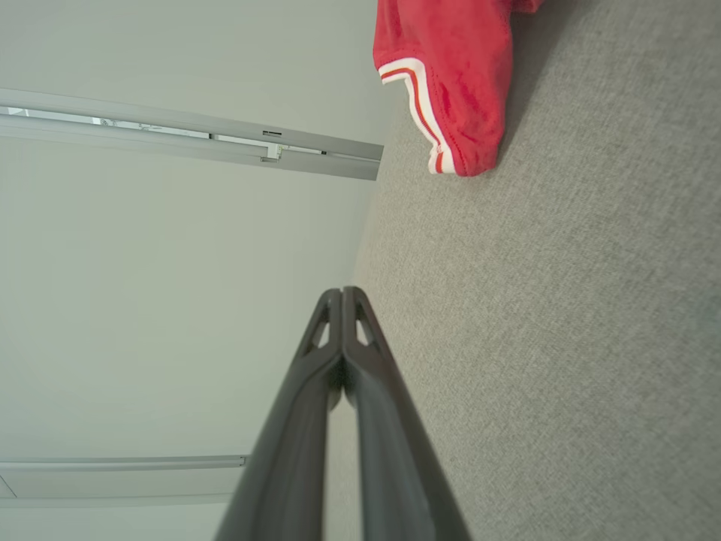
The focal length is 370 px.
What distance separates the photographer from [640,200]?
0.141 m

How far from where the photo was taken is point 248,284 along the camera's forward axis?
0.845 meters

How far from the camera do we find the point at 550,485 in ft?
0.558

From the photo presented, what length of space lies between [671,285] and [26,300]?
1017mm

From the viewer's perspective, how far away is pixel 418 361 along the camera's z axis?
28.1cm

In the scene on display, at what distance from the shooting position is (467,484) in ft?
0.724

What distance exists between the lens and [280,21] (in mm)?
608

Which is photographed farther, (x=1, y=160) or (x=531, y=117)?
(x=1, y=160)

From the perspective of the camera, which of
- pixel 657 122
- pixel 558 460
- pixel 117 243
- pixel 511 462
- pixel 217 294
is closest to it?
pixel 657 122

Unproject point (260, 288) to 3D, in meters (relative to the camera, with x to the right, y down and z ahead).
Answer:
(-0.235, 0.044, 0.860)

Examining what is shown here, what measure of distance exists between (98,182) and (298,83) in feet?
1.370

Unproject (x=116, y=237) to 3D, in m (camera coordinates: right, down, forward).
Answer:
(-0.495, -0.066, 0.712)

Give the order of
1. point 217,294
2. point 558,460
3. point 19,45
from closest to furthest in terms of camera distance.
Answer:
1. point 558,460
2. point 19,45
3. point 217,294

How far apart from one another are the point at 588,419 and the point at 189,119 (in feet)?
2.354

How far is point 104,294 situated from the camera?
2.518ft

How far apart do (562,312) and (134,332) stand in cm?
92.1

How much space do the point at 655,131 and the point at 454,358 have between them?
15.4cm

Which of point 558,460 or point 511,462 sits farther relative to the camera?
point 511,462

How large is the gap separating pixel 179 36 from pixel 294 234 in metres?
0.411

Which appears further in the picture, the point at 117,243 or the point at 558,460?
the point at 117,243

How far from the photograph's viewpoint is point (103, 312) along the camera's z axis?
2.583 feet

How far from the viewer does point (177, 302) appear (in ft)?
2.694

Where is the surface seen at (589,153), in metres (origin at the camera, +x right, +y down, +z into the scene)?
(0.095, -0.049, 0.161)
